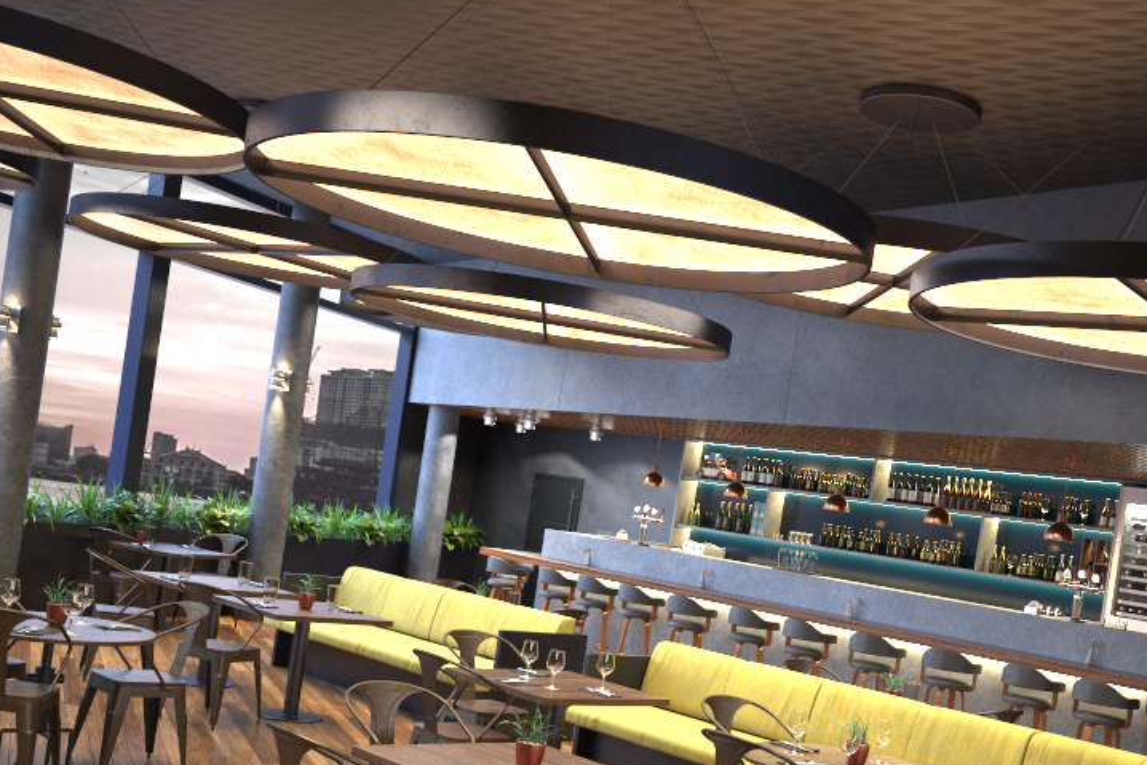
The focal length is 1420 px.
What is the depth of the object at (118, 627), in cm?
746.8
